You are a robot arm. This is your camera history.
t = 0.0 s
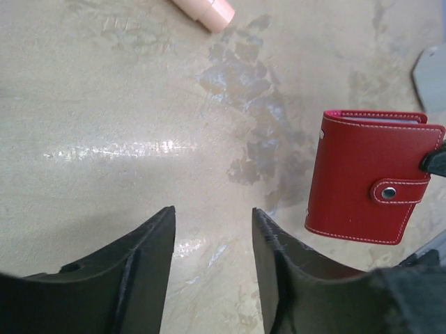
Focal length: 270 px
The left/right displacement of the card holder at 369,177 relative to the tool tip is 0.11m to the right.
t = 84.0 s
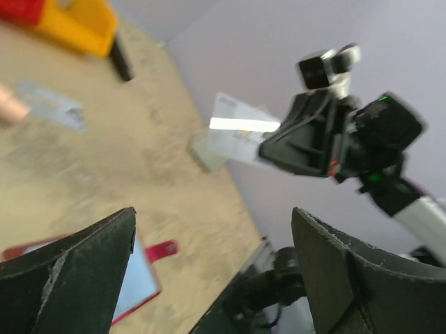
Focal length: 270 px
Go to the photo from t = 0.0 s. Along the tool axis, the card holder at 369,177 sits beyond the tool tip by 0.05m.
